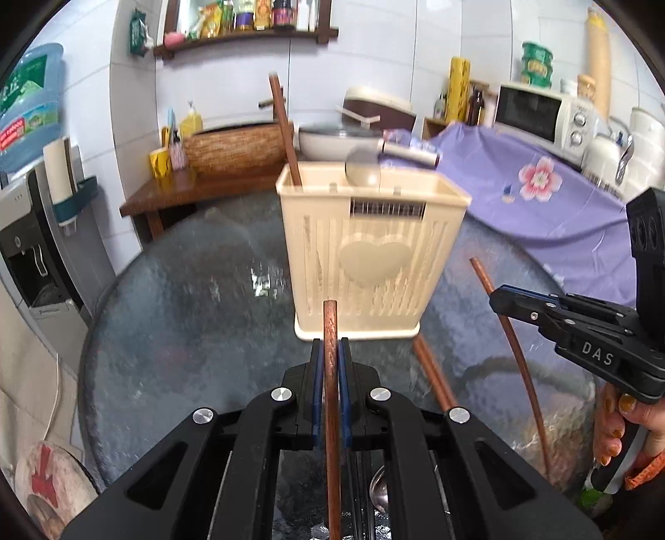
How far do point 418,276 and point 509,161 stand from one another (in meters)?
0.83

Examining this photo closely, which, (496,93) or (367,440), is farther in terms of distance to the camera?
(496,93)

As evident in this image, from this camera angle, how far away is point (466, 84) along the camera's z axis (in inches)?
31.58

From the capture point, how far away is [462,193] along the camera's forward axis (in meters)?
0.18

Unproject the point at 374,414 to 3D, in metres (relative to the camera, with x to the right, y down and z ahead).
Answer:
(0.014, 0.043, 0.073)

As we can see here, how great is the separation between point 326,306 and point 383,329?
0.13 m

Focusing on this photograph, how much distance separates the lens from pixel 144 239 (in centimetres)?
72.7

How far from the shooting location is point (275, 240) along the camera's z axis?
16.18 inches

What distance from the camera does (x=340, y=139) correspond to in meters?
0.67

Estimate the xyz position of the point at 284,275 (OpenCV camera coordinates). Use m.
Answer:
(-0.064, -0.006, 0.340)

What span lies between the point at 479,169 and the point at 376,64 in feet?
2.25

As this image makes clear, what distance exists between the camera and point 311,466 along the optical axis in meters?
0.16

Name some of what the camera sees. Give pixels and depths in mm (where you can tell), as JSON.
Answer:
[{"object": "spoon", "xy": [362, 168], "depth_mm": 198}, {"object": "round glass table", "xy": [186, 316]}, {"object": "brown chopstick", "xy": [331, 373], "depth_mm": 118}, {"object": "cream utensil holder", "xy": [370, 265], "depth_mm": 198}]

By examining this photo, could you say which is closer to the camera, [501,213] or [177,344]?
[177,344]

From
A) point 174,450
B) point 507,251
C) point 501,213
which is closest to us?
point 174,450

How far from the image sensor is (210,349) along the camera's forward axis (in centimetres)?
23.9

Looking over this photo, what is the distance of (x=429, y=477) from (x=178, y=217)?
3.166 feet

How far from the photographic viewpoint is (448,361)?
239 millimetres
